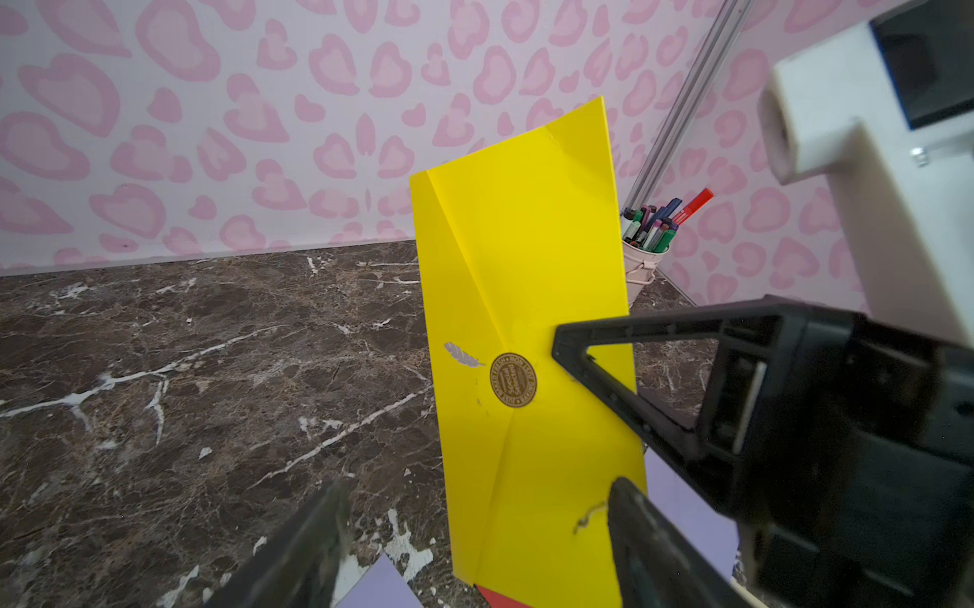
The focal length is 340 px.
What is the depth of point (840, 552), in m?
0.077
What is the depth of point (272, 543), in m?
0.068
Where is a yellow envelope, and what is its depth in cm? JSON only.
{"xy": [515, 212], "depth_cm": 14.7}
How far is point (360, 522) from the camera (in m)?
0.306
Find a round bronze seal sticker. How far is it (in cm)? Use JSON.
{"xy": [512, 372], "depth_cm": 15.5}
